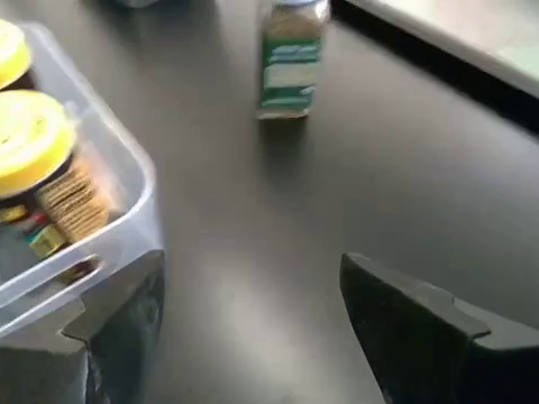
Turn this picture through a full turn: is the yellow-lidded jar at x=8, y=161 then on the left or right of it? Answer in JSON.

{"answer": "left"}

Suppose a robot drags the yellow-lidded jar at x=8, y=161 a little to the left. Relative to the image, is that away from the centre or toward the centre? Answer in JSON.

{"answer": "away from the centre"}

